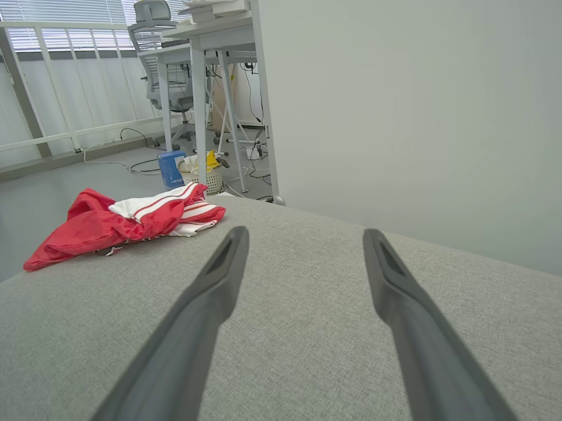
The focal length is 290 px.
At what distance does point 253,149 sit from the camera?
88.72 inches

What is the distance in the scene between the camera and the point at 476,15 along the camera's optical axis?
41.0 cm

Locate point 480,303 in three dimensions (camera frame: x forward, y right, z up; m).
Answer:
(0.267, 0.194, -0.091)

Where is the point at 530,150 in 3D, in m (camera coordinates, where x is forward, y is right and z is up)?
(0.430, 0.399, 0.096)

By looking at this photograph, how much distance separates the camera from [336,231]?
430 millimetres

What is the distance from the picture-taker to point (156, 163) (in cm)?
238.5

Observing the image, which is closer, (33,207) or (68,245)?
(68,245)

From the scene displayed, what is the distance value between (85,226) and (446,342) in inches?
19.64

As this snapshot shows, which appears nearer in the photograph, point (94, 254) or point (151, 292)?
point (151, 292)

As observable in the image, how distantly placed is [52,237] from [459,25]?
71.3 cm

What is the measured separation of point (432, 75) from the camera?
48.3cm

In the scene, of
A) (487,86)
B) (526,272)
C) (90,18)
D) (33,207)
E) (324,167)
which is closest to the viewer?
(526,272)

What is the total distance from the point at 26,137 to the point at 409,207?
3051 mm

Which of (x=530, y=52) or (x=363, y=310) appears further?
(x=530, y=52)

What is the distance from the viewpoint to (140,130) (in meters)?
3.033

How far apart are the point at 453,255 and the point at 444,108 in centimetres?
28.5

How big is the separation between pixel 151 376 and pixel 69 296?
0.384 meters

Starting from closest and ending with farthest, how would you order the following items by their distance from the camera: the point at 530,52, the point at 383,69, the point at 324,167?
the point at 530,52 < the point at 383,69 < the point at 324,167

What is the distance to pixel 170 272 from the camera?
1.205 ft

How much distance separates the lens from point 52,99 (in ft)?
8.058

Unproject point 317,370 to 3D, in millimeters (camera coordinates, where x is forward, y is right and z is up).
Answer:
(224, 29, -126)

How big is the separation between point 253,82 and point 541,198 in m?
2.555

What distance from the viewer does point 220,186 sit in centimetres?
168.1
